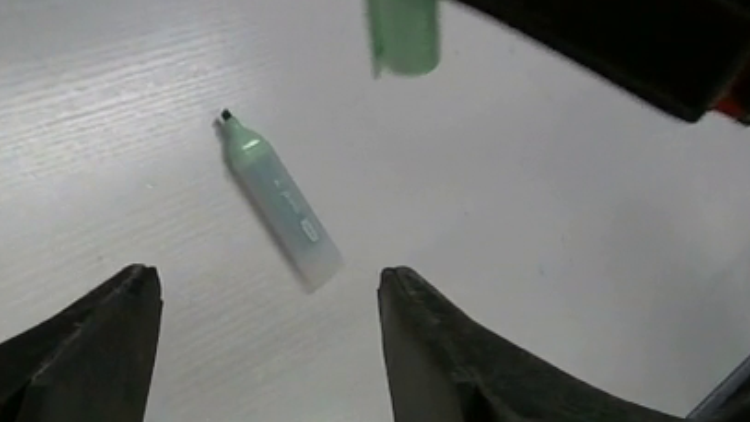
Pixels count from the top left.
fingertips to the pale green marker under 40 centimetres? (yes/no)
Answer:
yes
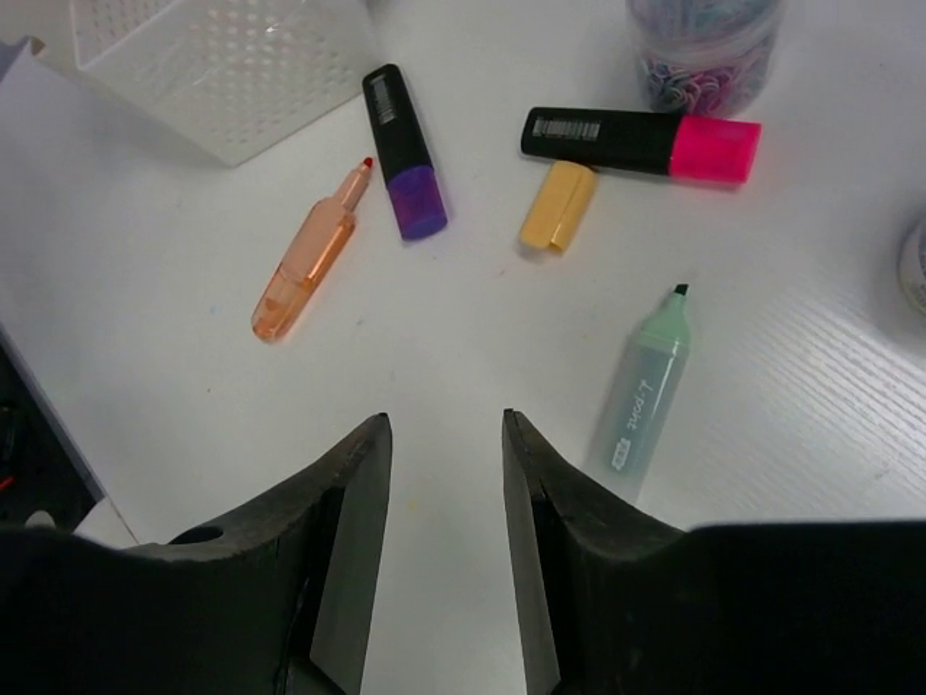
fingertips to the orange stub under 30 centimetres? (yes/no)
Answer:
yes
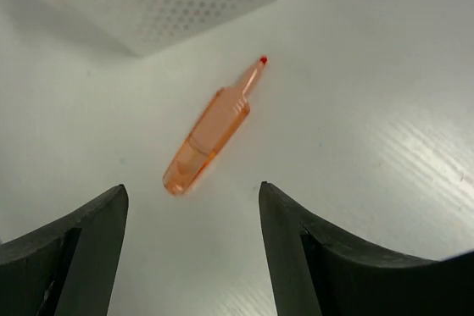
fingertips to the orange marker under 14 centimetres? (yes/no)
Answer:
yes
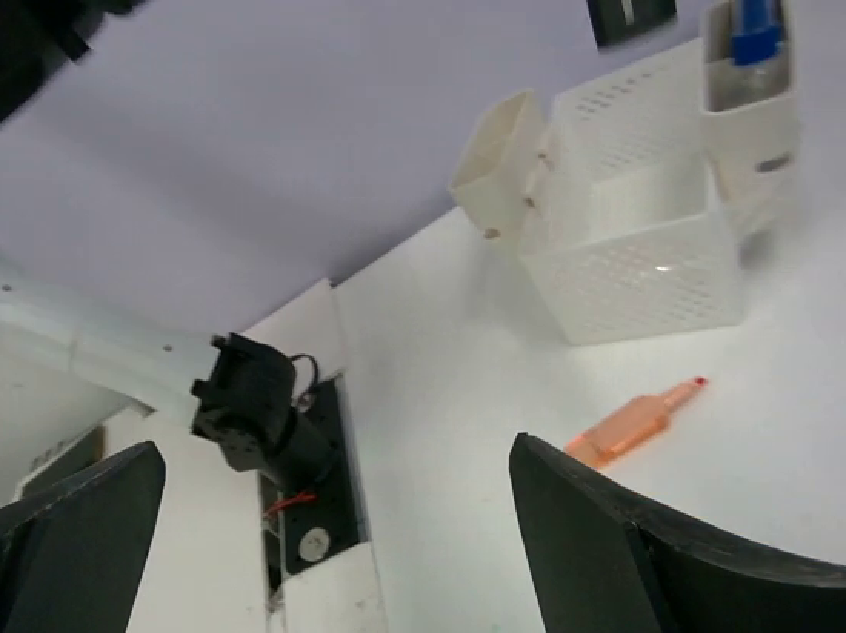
fingertips to the bins at pixel (639,254) under 10 centimetres? (yes/no)
Answer:
no
